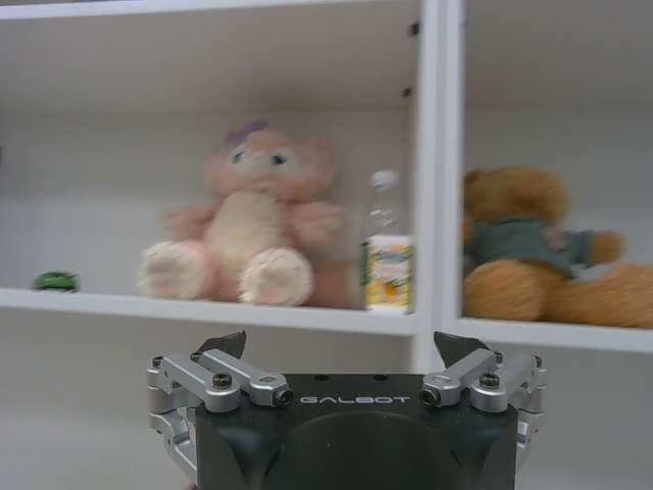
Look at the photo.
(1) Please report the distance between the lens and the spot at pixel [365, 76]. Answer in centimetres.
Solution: around 55.8 centimetres
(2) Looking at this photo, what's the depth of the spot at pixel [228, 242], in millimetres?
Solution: around 497 millimetres
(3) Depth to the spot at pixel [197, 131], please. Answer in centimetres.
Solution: around 68.6 centimetres
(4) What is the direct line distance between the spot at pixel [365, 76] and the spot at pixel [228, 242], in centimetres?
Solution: around 30.1 centimetres
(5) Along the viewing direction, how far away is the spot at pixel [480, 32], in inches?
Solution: around 17.9 inches
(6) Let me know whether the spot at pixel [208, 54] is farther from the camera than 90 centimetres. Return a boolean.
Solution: false
